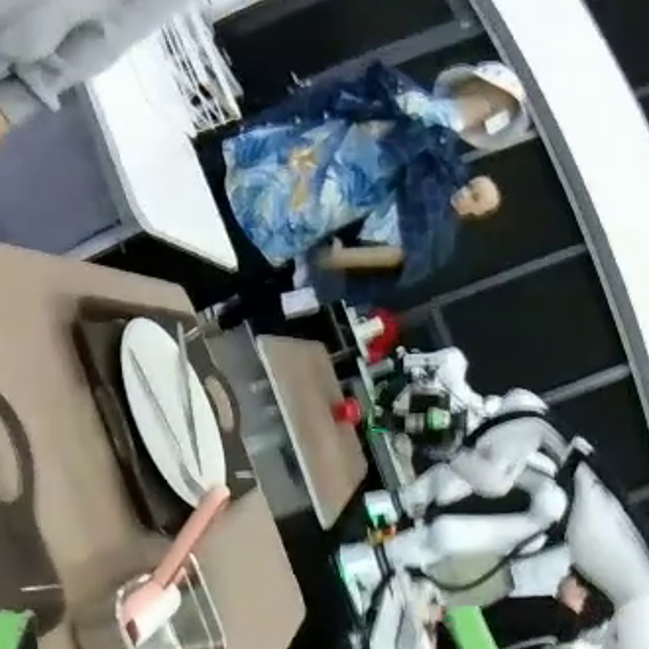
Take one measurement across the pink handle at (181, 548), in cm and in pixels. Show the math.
Real size ≈ 10.5 cm
Endpoints: (158, 585), (223, 486)
Apparent size = √((223 − 158)² + (585 − 486)²) = 118 px
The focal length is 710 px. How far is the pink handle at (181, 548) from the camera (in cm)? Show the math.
Depth = focal length × real size ÷ apparent size = 710 × 10.5 ÷ 118 = 63.2 cm
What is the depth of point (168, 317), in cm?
101.3
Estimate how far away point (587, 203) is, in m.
3.85
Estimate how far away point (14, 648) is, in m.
0.13
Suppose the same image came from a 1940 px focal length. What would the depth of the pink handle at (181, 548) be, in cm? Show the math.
Depth = focal length × real size ÷ apparent size = 1940 × 10.5 ÷ 118 = 172.6 cm
